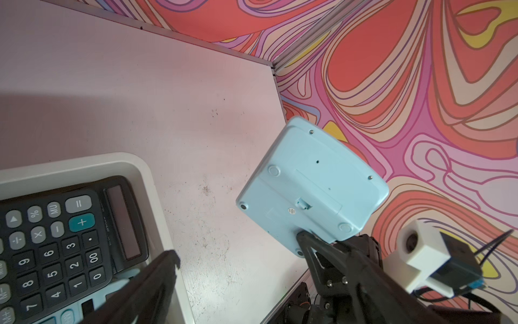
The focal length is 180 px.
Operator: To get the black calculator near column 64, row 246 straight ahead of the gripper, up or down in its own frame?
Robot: Down.
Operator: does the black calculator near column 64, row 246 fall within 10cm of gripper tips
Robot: No.
